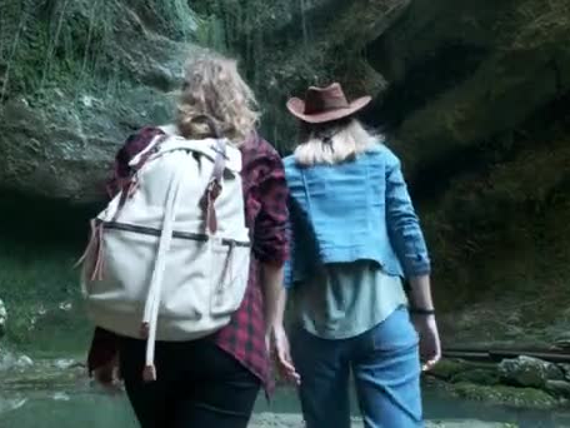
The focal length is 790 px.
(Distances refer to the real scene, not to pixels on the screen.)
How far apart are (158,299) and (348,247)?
2.37 feet

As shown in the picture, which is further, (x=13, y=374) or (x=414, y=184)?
(x=414, y=184)

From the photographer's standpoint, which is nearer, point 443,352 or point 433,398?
point 433,398

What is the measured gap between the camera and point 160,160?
1606 millimetres

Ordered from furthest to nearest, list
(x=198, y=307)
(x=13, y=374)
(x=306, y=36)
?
(x=306, y=36), (x=13, y=374), (x=198, y=307)

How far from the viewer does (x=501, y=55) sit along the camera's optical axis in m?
7.58

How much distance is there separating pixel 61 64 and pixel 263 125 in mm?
2247

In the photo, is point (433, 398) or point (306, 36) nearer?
point (433, 398)

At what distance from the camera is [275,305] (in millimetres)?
1792

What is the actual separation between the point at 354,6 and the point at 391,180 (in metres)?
6.16

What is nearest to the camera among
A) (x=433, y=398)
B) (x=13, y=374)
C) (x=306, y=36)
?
(x=433, y=398)

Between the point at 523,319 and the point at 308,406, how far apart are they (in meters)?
6.06

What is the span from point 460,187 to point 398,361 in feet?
23.2

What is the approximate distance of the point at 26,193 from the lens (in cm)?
823

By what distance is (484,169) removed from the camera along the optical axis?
8.76 metres

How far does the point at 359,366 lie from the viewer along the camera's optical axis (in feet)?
6.86

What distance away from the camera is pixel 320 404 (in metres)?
2.11

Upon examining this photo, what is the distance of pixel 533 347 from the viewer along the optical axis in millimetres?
6459

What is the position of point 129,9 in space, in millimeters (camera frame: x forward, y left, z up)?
(7970, 1573, 2067)

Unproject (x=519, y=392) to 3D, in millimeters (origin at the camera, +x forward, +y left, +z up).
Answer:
(5384, -1570, -1195)

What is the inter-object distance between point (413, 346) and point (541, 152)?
22.5 feet

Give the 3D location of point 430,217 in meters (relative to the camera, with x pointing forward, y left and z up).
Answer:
(9.08, -1.65, -0.04)

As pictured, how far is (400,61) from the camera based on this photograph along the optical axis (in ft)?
27.1
